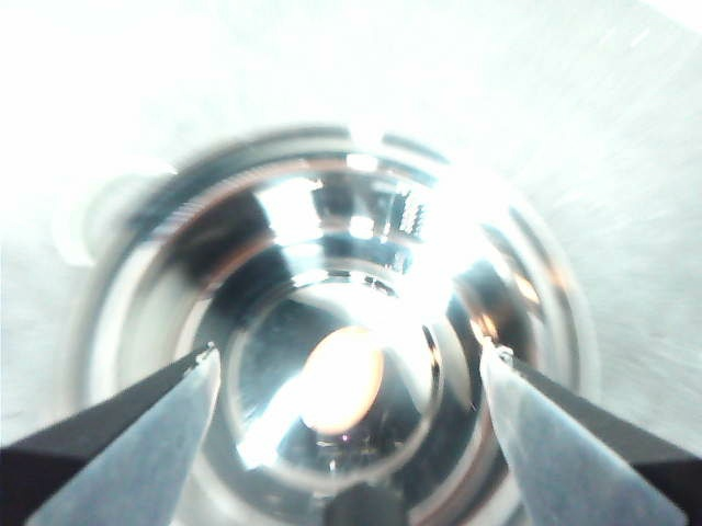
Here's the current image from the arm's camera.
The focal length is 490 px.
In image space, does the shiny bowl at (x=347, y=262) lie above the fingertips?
Yes.
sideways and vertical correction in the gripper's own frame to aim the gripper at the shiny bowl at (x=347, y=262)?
Left by 8 mm / down by 52 mm.
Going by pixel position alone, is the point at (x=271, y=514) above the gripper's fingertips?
No.
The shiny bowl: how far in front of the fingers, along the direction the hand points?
203 mm.
